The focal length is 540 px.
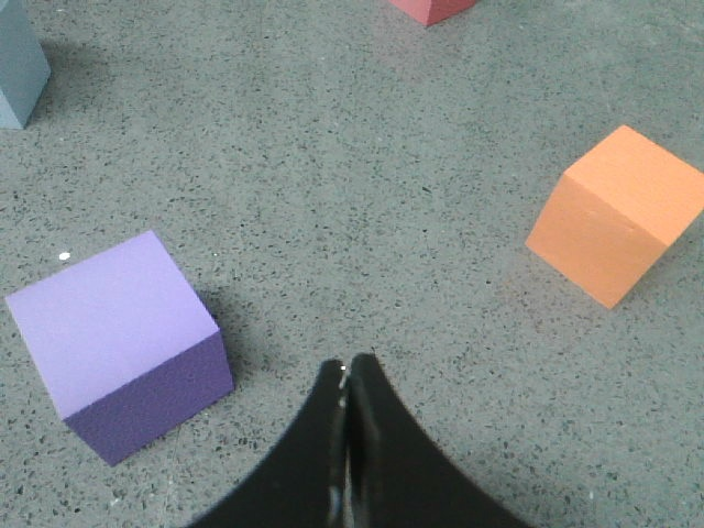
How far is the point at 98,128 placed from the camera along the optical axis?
35.4 centimetres

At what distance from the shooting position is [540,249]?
1.042 ft

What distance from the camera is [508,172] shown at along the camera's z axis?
0.36 metres

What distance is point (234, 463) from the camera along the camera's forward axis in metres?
0.24

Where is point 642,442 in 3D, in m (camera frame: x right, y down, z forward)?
(0.141, 0.091, 0.261)

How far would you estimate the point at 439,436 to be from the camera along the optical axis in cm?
25.5

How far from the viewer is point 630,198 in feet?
0.89

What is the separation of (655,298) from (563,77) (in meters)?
0.20

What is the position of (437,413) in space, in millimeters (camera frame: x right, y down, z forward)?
(43, 78, 261)

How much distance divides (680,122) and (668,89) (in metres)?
0.04

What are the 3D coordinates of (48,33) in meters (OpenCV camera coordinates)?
(-0.223, -0.162, 0.407)

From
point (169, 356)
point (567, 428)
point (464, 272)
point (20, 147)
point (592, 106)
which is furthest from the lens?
point (592, 106)

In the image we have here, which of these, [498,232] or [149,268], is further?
[498,232]

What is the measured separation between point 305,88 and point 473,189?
5.68 inches

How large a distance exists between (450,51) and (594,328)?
252 mm

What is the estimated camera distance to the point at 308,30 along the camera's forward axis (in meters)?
0.44

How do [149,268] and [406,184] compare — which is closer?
[149,268]

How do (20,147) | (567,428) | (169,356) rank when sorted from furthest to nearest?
(20,147), (567,428), (169,356)

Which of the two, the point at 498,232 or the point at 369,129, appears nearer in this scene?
the point at 498,232

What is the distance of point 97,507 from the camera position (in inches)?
8.90

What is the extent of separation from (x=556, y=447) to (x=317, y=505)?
0.734 feet

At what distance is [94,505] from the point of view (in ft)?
0.74
